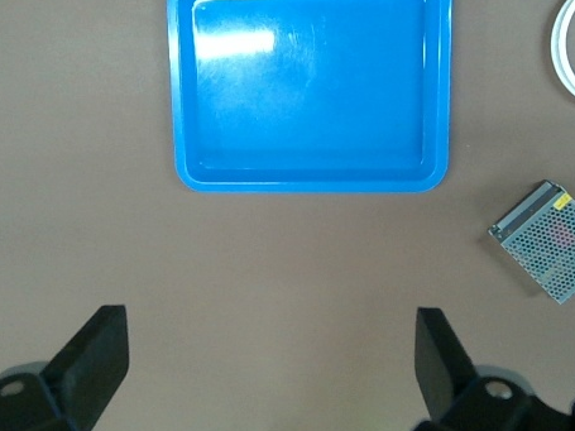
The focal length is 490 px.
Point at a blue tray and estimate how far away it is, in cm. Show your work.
Pixel: (311, 73)
Opposite edges: (171, 78), (449, 78)
Apparent size = 449 - 171 = 278 px
Physical size ≈ 33.4 cm
Depth = focal length * physical size / apparent size = 490 * 33.4 / 278 = 58.9 cm
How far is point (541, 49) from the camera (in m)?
0.59
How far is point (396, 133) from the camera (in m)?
0.61
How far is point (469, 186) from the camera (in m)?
0.62
